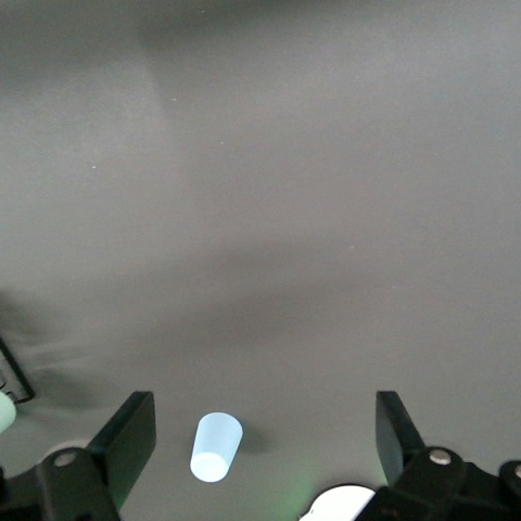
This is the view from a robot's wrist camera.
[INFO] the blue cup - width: 6.8 centimetres
